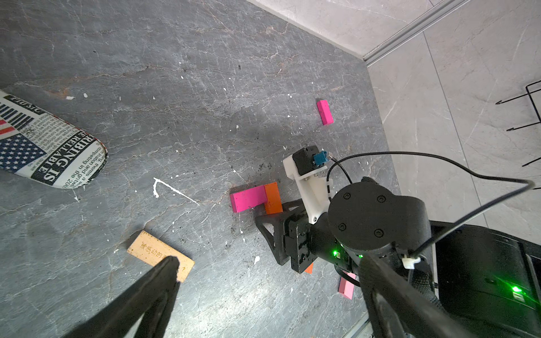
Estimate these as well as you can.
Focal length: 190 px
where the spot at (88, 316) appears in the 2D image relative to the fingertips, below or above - Below
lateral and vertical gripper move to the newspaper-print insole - Left by 8.2 inches and up by 0.5 inches
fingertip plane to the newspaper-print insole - 4.1 inches
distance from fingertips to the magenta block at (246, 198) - 8.5 inches
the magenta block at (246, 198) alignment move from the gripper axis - Left by 1.4 inches and down by 4.0 inches
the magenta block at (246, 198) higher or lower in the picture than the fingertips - Higher
